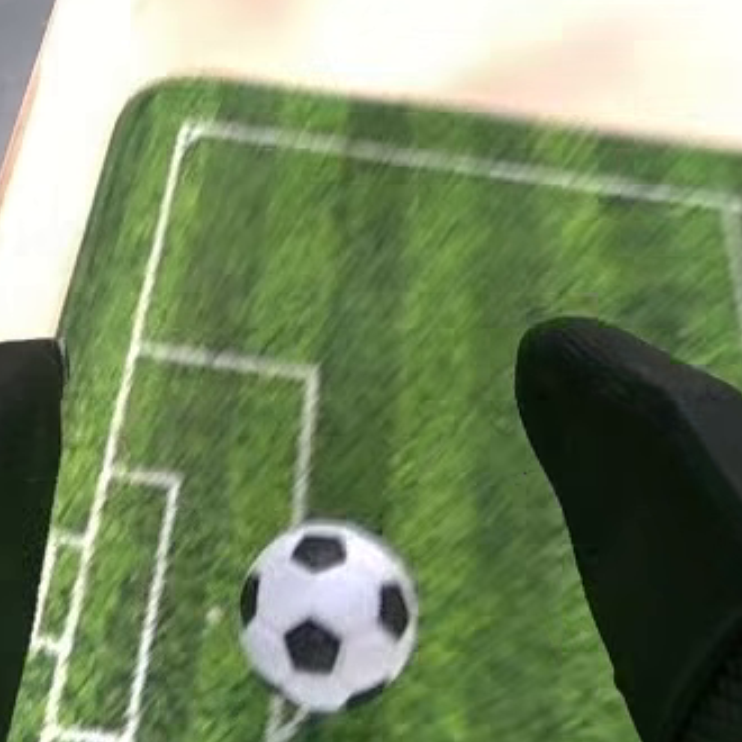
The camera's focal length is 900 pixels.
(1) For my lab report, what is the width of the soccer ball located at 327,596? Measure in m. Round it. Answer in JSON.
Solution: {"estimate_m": 0.02}
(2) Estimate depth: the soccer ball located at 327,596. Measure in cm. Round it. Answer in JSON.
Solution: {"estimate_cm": 11}
